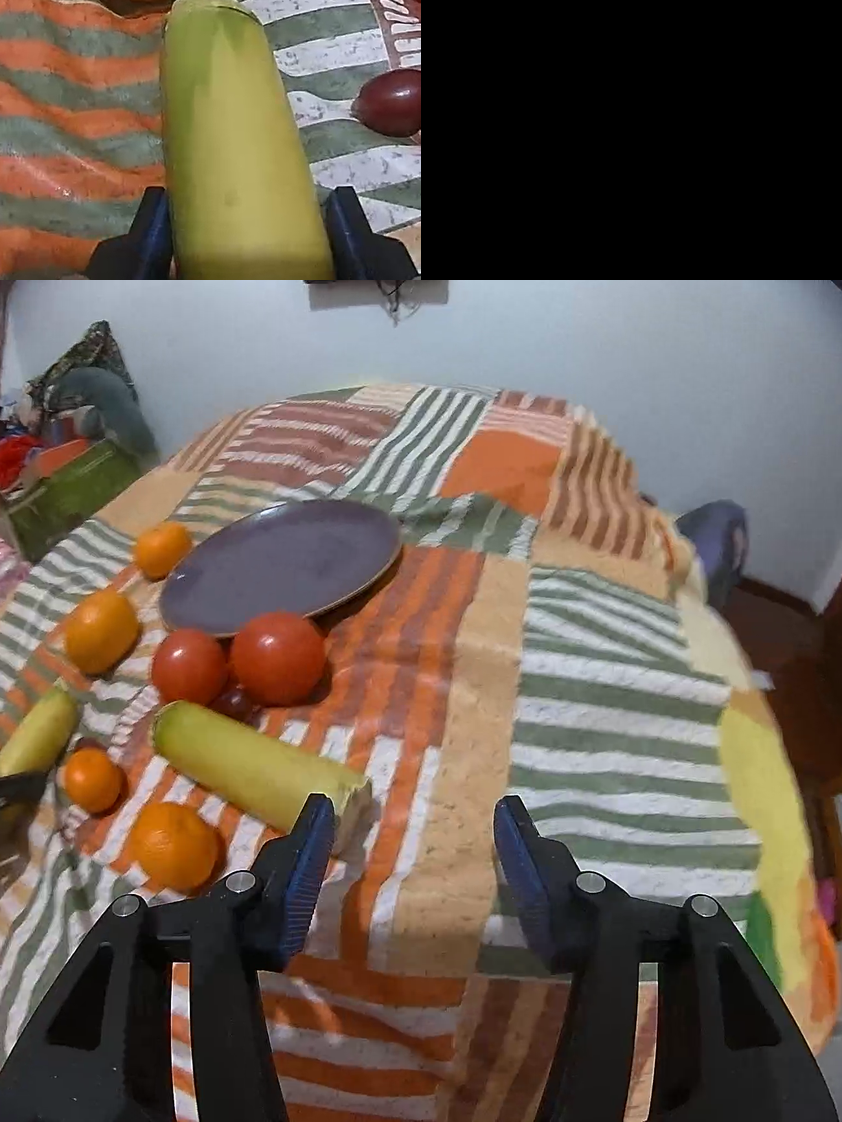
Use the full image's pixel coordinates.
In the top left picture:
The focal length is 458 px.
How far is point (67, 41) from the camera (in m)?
0.153
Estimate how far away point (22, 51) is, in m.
0.142
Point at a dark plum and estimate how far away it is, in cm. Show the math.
Location: (398, 102)
Edges: (386, 136), (409, 68)
Size in pixels = √((409 - 386)² + (136 - 68)²) = 72 px
True size ≈ 2.3 cm
Depth = focal length · true size / size in pixels = 458 · 2.3 / 72 = 14.6 cm
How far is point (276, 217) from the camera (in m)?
0.095
